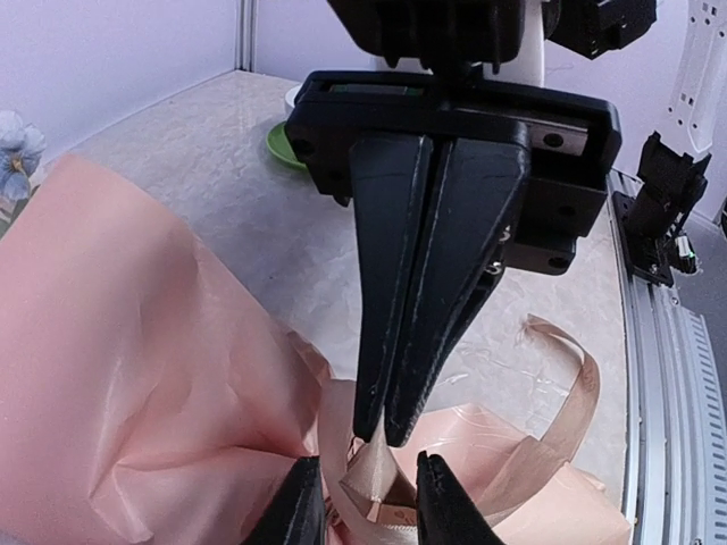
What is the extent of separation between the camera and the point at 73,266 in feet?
0.473

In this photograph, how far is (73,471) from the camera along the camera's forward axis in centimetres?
11.0

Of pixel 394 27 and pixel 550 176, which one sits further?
pixel 550 176

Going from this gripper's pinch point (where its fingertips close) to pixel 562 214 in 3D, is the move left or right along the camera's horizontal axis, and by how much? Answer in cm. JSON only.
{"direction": "right", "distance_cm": 6.3}

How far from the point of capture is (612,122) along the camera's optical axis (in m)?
0.091

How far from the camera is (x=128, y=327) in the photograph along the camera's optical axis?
5.65 inches

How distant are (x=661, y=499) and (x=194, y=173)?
1.772ft

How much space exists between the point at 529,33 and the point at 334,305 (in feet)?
0.809

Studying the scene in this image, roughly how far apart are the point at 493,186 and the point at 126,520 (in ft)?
0.530

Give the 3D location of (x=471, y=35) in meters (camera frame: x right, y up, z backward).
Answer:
(0.020, 0.045, -0.065)

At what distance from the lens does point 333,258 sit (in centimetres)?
34.4

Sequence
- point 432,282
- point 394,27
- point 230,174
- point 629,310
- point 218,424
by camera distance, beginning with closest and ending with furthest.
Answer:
1. point 394,27
2. point 432,282
3. point 218,424
4. point 629,310
5. point 230,174

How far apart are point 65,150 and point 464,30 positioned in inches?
23.95

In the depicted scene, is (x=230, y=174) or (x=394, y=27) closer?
(x=394, y=27)

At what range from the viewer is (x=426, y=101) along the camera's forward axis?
10.2 centimetres

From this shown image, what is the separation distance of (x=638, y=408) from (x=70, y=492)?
0.378 metres

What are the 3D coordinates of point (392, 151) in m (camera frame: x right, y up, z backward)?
(0.007, 0.031, -0.098)

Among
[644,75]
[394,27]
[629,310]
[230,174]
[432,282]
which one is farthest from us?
[644,75]

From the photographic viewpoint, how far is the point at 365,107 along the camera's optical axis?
0.106 meters

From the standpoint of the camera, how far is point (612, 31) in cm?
13.5

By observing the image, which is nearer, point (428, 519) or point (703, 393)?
point (428, 519)

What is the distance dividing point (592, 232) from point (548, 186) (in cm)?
40.7

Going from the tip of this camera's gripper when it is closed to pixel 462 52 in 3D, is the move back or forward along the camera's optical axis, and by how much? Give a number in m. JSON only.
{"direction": "back", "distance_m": 0.024}

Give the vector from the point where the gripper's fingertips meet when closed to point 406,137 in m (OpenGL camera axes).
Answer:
(0.010, 0.086, -0.005)

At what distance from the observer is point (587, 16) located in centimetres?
13.1

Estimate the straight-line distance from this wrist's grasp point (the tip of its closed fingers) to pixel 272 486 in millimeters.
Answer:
72

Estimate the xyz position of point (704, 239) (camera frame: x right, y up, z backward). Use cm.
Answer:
(56.1, 5.7, -49.3)
